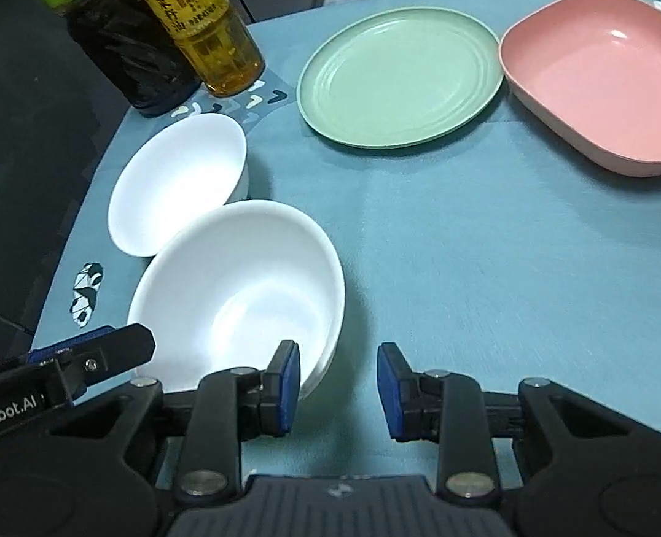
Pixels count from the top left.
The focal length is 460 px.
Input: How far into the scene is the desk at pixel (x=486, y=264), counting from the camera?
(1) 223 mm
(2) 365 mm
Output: 1
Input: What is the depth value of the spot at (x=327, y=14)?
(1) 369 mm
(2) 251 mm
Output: 1
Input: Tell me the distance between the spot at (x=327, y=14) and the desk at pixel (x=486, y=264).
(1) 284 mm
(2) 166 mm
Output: 1
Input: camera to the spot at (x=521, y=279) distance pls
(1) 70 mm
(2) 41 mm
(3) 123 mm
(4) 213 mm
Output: 4
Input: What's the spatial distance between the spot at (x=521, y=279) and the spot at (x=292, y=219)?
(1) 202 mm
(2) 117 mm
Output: 2
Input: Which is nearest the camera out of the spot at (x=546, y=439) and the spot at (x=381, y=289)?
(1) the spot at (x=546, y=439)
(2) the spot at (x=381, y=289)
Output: 1
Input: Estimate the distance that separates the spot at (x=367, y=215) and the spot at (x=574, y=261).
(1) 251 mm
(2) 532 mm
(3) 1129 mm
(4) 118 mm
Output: 4
